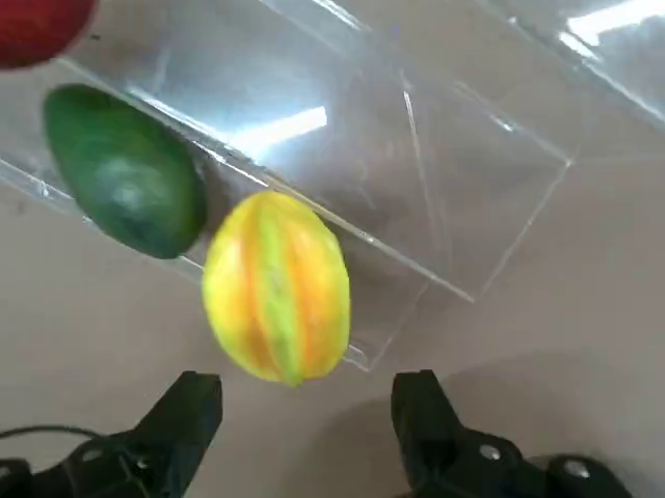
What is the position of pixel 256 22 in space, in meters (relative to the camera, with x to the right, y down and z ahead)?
(-0.048, -0.140, 0.241)

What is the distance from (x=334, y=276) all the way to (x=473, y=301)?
0.136m

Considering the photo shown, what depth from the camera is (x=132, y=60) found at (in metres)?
0.243

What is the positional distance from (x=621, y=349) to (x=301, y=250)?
0.271 metres

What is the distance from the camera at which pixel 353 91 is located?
253 millimetres

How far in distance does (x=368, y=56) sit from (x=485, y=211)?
0.417ft

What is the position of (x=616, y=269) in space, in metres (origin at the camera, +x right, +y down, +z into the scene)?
(0.204, 0.012, 0.289)

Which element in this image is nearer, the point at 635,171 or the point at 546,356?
the point at 635,171

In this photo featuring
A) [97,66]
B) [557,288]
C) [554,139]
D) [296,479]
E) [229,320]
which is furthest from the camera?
[296,479]

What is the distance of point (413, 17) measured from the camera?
24.5 cm

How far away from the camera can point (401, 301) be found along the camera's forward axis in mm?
286

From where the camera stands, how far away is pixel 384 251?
27.7 centimetres

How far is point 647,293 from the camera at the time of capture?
0.294 m

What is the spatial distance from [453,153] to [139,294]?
0.765 ft

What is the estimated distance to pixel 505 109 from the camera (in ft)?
0.851

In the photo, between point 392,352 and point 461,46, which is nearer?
point 461,46

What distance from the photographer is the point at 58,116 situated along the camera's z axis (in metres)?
0.183

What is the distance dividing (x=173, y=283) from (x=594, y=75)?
31.1cm

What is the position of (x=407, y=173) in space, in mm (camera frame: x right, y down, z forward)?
(48, -53, 266)

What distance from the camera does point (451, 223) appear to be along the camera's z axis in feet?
0.902

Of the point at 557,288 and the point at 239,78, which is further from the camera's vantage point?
the point at 557,288

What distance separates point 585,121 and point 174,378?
0.336 m

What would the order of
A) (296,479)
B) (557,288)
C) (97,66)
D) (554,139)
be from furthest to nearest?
(296,479)
(557,288)
(554,139)
(97,66)
